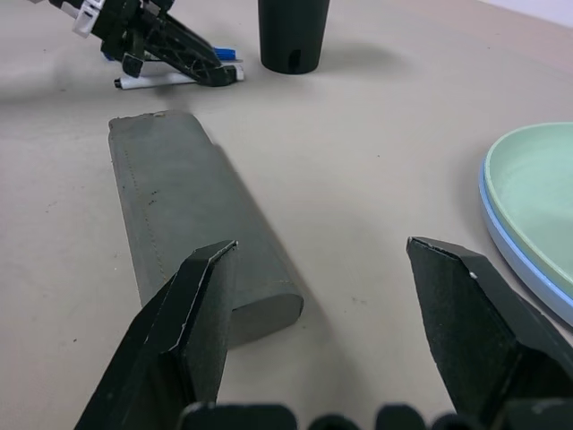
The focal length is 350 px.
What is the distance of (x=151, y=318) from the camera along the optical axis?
6.5 centimetres

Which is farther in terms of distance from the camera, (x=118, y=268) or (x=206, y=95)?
(x=206, y=95)

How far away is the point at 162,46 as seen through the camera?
241mm

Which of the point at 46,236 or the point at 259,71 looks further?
the point at 259,71

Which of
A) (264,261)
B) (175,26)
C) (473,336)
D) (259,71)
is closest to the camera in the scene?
(473,336)

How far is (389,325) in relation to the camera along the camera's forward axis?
131mm

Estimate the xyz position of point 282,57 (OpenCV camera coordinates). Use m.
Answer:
(-0.001, -0.129, 0.287)

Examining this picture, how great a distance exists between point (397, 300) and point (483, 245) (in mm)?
59

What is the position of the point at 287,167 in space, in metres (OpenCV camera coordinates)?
(0.003, -0.028, 0.205)

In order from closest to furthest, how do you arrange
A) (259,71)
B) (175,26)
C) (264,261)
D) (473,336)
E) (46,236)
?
1. (473,336)
2. (264,261)
3. (46,236)
4. (175,26)
5. (259,71)

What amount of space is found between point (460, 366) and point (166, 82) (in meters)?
0.272

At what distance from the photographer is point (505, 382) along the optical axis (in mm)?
61

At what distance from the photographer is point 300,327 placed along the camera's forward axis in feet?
0.429

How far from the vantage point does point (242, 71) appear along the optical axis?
280mm

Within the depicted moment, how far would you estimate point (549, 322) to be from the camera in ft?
0.203

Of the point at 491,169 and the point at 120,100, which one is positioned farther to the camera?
the point at 120,100

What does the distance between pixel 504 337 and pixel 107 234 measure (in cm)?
15.7

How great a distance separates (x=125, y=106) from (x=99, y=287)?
0.151m

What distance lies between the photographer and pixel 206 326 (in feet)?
0.230

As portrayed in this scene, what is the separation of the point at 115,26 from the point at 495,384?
271 millimetres

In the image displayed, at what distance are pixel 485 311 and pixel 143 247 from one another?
0.108m

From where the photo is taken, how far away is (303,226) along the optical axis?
6.75 inches

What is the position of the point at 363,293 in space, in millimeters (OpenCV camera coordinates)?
(32, 31, 142)
